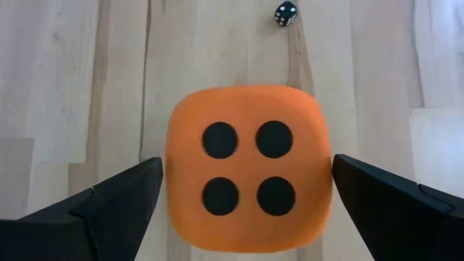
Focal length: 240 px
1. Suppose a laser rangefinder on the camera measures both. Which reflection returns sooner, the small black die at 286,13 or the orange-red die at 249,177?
the orange-red die
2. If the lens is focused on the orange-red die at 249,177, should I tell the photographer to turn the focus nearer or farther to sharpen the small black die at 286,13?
farther
